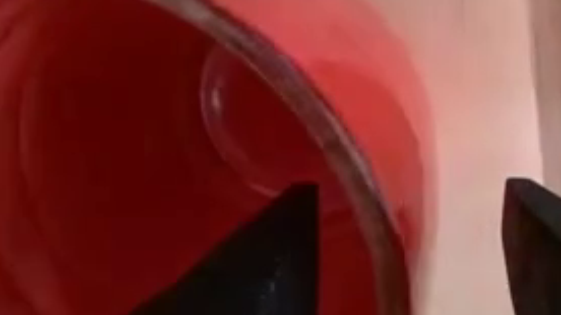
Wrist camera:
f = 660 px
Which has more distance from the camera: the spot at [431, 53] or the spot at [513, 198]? The spot at [431, 53]
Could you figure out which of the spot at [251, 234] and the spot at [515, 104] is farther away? The spot at [515, 104]
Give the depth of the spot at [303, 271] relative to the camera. Around 8.7cm
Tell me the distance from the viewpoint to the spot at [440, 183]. Around 18.1cm
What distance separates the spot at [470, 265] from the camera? Around 18.7cm
